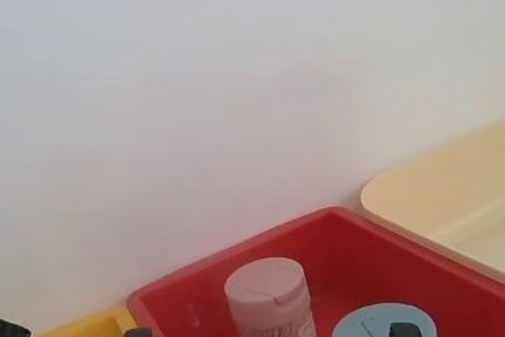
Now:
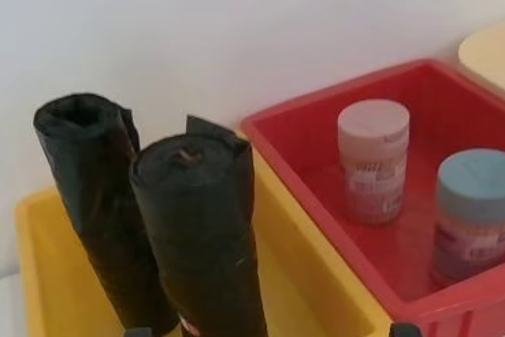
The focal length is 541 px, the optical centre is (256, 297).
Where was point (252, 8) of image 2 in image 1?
[120, 179]
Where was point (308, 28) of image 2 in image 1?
[189, 192]
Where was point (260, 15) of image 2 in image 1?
[131, 185]
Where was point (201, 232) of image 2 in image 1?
out of view
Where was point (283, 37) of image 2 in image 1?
[162, 204]
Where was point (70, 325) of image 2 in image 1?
out of view
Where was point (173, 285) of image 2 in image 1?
out of view
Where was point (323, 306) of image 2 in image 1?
out of view
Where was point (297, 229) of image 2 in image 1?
out of view
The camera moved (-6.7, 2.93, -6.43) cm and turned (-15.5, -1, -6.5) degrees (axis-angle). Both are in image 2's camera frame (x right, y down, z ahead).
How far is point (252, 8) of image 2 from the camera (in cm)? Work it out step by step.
Same point in image 1: (120, 179)
Lens distortion: small
Without the rotation = (120, 179) rotated by (15.5, 1, 6.5) degrees = (140, -4)
Shift in x = 140 − 252 = -112 px
Pixels from centre = 140 − 256 = -116 px
Depth = (focal length × move right − pixels from centre × move ahead) / shift = (541 × (-6.7) − (-116) × (-6.43)) / (-112) = (-3624.7 − 745.88) / (-112) = -4370.58 / (-112) = 39.0 cm
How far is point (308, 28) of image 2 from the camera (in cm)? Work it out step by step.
Same point in image 1: (189, 192)
Lens distortion: small
Without the rotation = (189, 192) rotated by (15.5, 1, 6.5) degrees = (215, 21)
Shift in x = 215 − 308 = -93 px
Pixels from centre = 215 − 256 = -41 px
Depth = (focal length × move right − pixels from centre × move ahead) / shift = (541 × (-6.7) − (-41) × (-6.43)) / (-93) = (-3624.7 − 263.63) / (-93) = -3888.33 / (-93) = 41.8 cm
